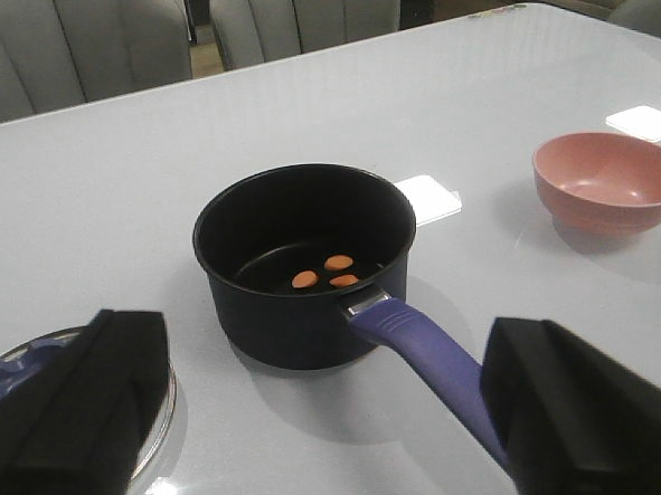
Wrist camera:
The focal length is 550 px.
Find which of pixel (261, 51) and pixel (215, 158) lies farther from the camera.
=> pixel (261, 51)
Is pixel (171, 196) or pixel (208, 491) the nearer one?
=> pixel (208, 491)
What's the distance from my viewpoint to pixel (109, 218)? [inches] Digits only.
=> 23.0
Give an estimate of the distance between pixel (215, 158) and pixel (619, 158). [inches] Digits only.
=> 17.6
